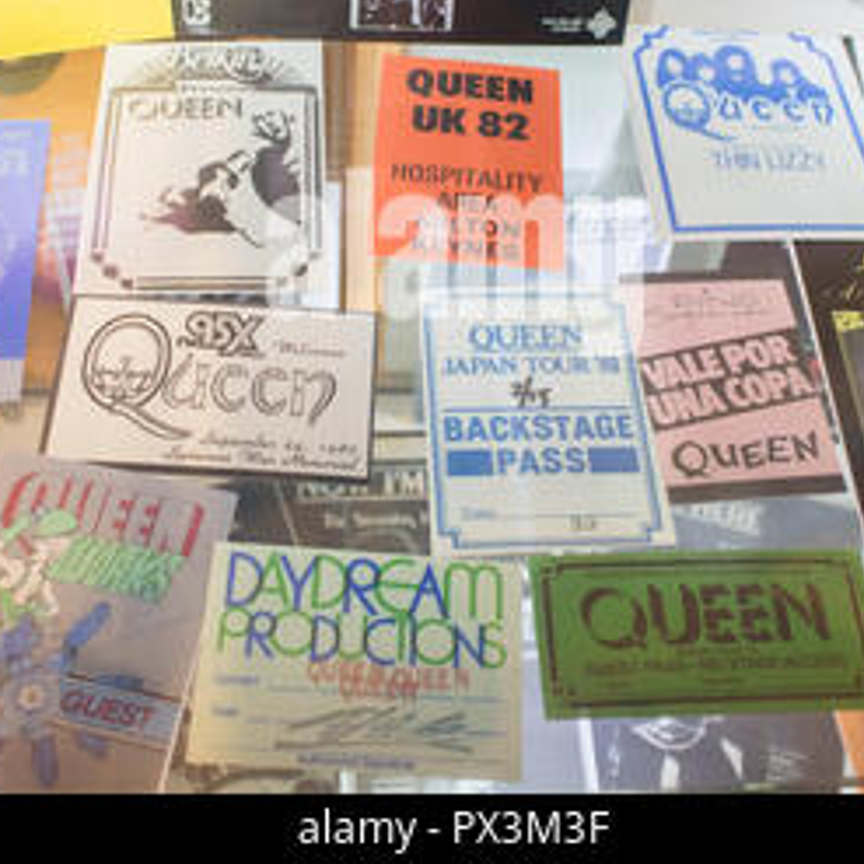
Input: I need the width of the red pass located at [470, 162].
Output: 7.7 centimeters
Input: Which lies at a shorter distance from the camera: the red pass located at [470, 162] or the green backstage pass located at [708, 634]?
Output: The green backstage pass
